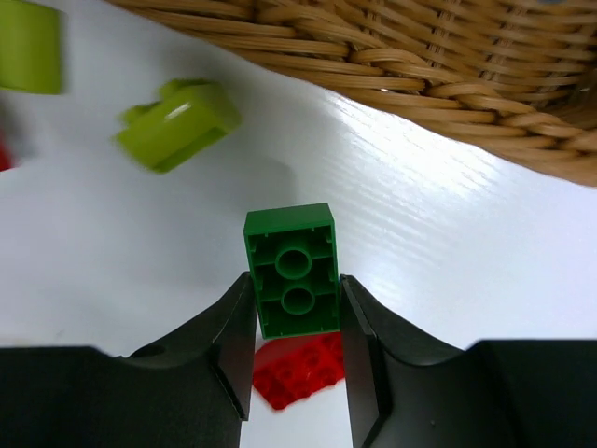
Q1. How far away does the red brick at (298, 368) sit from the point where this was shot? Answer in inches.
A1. 7.6 in.

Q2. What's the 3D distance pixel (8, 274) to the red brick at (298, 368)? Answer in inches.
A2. 6.3 in.

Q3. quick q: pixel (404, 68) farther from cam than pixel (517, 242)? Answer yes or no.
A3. No.

